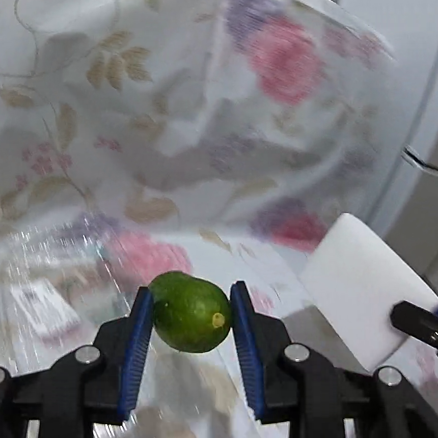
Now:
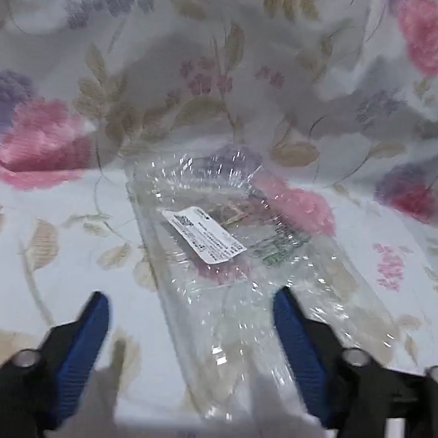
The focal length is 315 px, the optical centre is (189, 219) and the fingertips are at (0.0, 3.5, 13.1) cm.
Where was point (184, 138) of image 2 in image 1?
[40, 213]
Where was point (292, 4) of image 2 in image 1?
[117, 71]
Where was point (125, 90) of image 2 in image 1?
out of view
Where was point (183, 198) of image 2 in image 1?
[35, 273]
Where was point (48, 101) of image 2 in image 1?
out of view
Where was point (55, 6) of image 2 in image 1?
out of view
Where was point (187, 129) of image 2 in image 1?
[41, 205]
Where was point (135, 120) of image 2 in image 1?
out of view
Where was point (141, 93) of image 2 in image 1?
out of view
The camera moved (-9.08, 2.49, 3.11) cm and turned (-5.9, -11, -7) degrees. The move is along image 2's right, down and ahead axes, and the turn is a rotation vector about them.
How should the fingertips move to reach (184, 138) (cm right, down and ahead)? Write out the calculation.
Same point in image 1: (40, 213)
Lens distortion: too large to triangulate
Estimated depth: about 30.5 cm
Right of the camera: about -0.5 cm
Down from the camera: about -8.1 cm
Offset = (right, down, depth) - fingertips = (-0.5, -8.1, 30.5) - (0.0, 3.5, 13.1) = (-0.5, -11.6, 17.4) cm
Would the fingertips close on that exact spot? no
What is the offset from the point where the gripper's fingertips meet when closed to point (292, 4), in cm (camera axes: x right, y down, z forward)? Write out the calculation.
Same point in image 1: (117, 71)
Lens distortion: too large to triangulate
Estimated depth: about 22.4 cm
Right of the camera: about 9.2 cm
Down from the camera: about -19.5 cm
Offset = (right, down, depth) - fingertips = (9.2, -19.5, 22.4) - (0.0, 3.5, 13.1) = (9.2, -23.0, 9.3) cm
Would the fingertips close on that exact spot? no
